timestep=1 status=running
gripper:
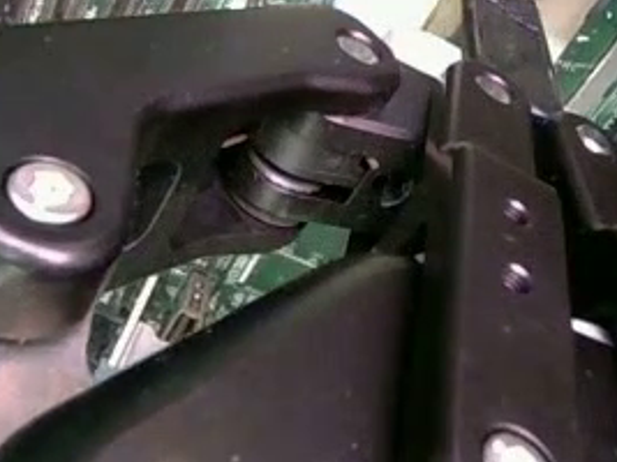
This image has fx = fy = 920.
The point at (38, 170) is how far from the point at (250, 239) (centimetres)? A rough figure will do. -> That's roughly 4 centimetres.
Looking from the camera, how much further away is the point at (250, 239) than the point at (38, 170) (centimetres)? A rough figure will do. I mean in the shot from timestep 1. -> That's about 4 centimetres.
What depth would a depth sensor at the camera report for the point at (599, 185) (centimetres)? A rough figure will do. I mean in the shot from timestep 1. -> Maybe 11 centimetres.
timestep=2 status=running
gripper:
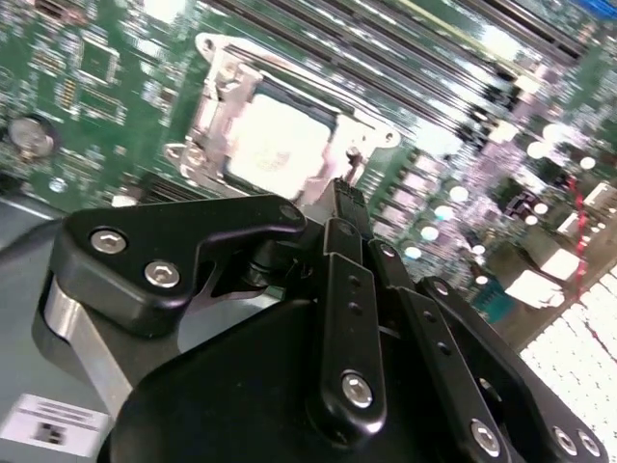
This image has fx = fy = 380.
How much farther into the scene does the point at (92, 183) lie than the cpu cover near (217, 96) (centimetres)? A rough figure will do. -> Just about 3 centimetres.
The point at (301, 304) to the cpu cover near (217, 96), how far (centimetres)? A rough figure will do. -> They're about 12 centimetres apart.
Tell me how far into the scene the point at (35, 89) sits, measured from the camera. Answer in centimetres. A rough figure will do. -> The point at (35, 89) sits about 18 centimetres away.
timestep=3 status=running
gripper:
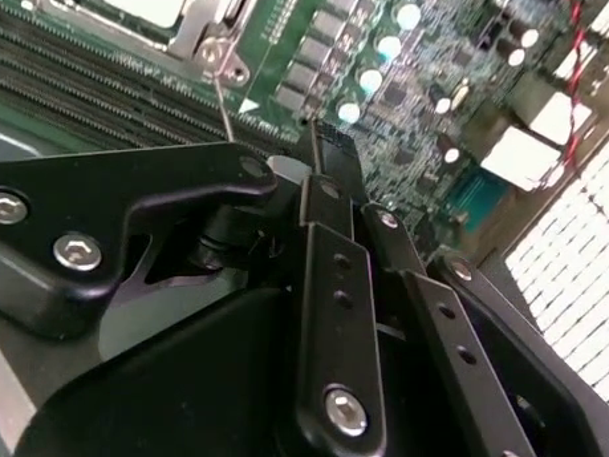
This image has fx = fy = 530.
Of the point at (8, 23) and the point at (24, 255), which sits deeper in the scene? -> The point at (8, 23) sits farther back.
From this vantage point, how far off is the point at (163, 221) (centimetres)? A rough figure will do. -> The camera is 10 centimetres from the point at (163, 221).
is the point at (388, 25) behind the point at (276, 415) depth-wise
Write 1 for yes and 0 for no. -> 1
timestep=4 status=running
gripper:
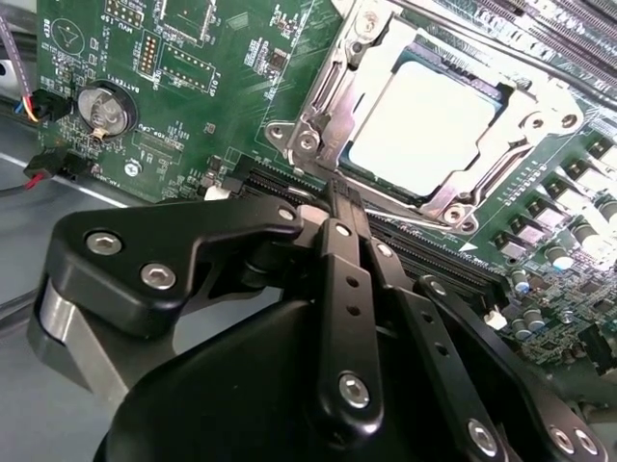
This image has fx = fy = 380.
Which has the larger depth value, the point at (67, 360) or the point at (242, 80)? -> The point at (242, 80) sits farther back.
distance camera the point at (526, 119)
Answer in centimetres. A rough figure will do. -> 13 centimetres from the camera.
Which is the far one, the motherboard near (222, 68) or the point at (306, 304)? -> The farther one is the motherboard near (222, 68).
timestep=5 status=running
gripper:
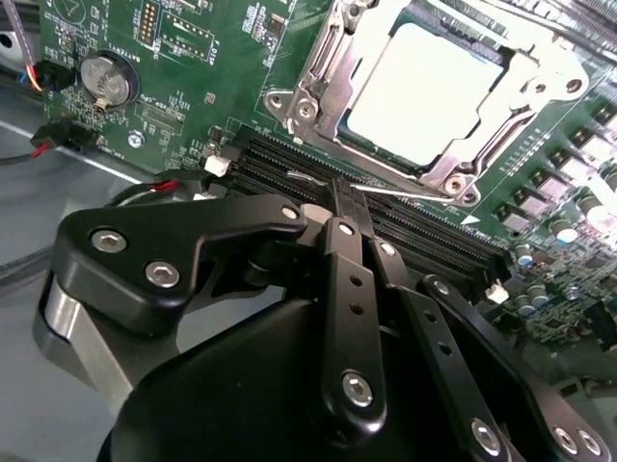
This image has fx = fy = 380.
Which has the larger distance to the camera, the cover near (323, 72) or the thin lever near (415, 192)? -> I think the thin lever.
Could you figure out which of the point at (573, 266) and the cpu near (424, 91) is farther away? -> The more distant is the point at (573, 266).
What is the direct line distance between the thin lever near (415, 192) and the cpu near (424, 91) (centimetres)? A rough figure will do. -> Close to 5 centimetres.
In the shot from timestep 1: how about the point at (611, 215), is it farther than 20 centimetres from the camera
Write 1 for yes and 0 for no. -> 0
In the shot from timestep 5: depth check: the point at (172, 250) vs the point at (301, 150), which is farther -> That would be the point at (301, 150).
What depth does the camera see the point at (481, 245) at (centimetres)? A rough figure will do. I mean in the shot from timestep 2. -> The point at (481, 245) sits about 20 centimetres away.
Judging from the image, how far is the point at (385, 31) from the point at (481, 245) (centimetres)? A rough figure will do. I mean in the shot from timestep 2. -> About 12 centimetres.
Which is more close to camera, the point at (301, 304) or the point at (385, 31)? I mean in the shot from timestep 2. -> The point at (301, 304) is closest.
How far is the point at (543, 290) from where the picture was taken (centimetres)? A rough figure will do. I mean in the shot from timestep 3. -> Depth: 18 centimetres.
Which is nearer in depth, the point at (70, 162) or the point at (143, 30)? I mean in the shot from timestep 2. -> The point at (143, 30) is the nearer one.
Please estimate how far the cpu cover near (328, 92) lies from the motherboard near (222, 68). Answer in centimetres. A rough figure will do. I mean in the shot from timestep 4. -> Roughly 4 centimetres.
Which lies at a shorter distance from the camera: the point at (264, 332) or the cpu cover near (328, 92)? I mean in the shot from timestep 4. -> It's the point at (264, 332).
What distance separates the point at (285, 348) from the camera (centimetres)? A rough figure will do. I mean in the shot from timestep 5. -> About 7 centimetres from the camera.
